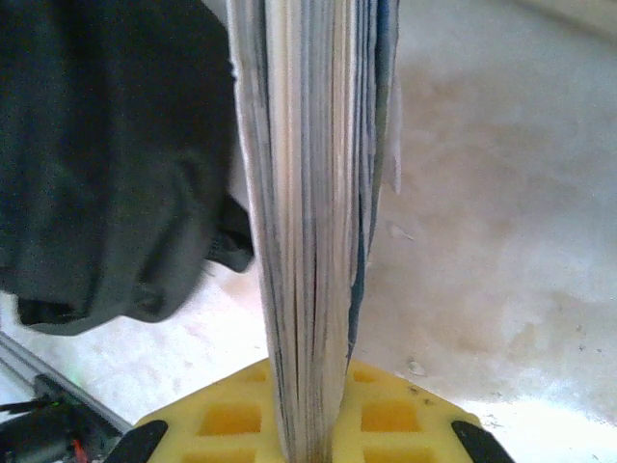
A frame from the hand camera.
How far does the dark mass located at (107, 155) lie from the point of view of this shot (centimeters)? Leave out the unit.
23.8
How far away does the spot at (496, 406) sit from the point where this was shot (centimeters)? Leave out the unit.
17.5
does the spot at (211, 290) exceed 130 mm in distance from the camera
Yes
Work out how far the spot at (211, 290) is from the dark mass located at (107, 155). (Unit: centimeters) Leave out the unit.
11.9
